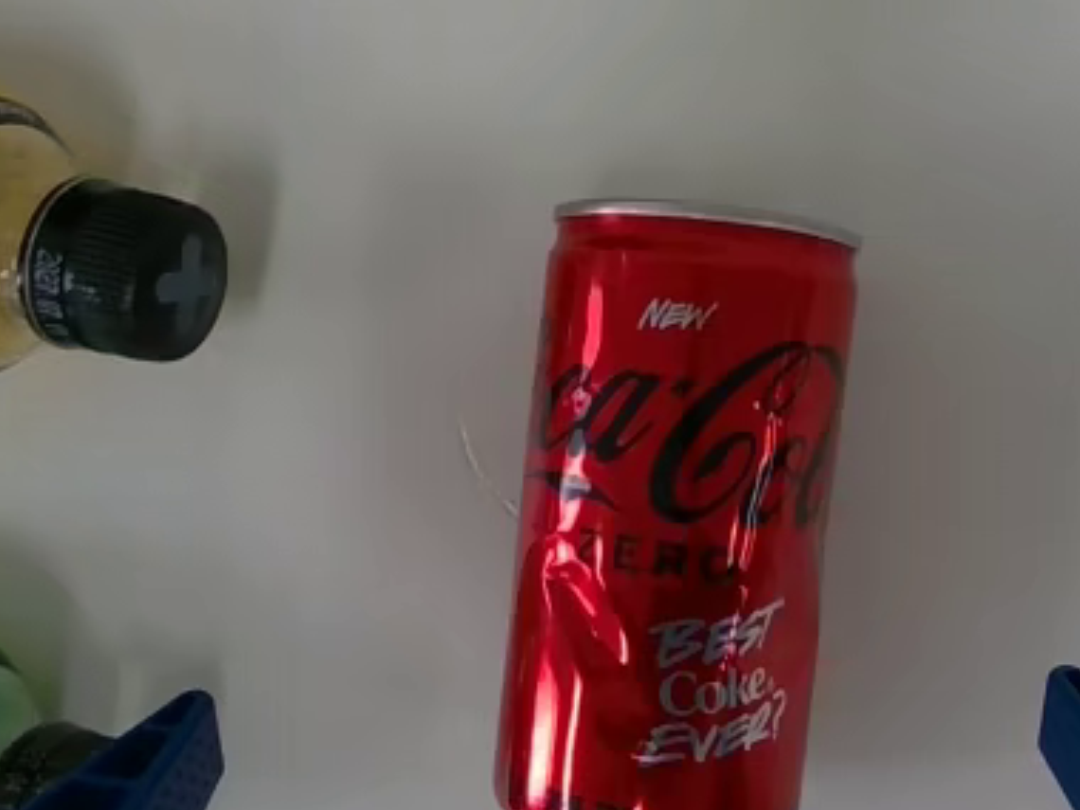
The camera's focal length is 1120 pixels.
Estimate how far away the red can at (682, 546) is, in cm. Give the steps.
Physical size ≈ 4.8 cm
Edge pixels: (520, 530), (820, 561)
Apparent size = √((820 - 520)² + (561 - 530)²) = 302 px
Distance = focal length × physical size / apparent size = 1120 × 4.8 / 302 = 17.8 cm
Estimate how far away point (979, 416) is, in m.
0.208
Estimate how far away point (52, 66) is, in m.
0.244
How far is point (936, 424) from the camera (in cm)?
21.0
